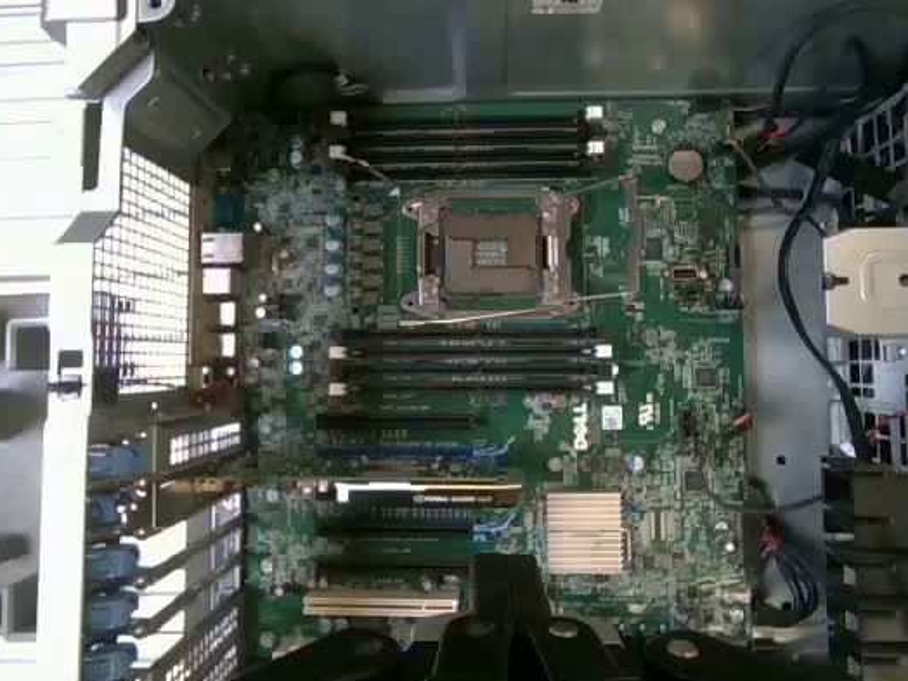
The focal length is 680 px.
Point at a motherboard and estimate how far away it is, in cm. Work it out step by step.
Pixel: (489, 356)
Opposite edges: (239, 384), (741, 365)
Span in pixels = sqrt((741 - 239)**2 + (384 - 365)**2) = 502 px
Actual span ~ 28.7 cm
Depth = focal length * actual span / span in pixels = 680 * 28.7 / 502 = 38.9 cm
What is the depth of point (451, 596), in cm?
37.4
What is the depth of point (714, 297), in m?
0.38
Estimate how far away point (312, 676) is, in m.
0.09
